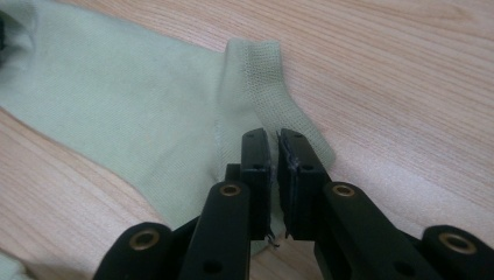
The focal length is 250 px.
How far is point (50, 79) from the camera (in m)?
0.126
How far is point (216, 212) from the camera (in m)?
0.062
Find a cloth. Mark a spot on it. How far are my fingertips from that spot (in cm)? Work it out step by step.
Where the fingertips would meet: pixel (266, 154), depth ≈ 11.2 cm
Cloth: pixel (149, 102), depth ≈ 10.7 cm
Ahead = object depth - fingertip depth = 10.7 - 11.2 = -0.5 cm
Right of the fingertips ≈ -5.0 cm
Down from the fingertips ≈ -2.2 cm
Distance = √(ahead² + right² + down²) = √((-0.5)² + (-5.0)² + (-2.2)²) = 5.5 cm
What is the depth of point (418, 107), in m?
0.120
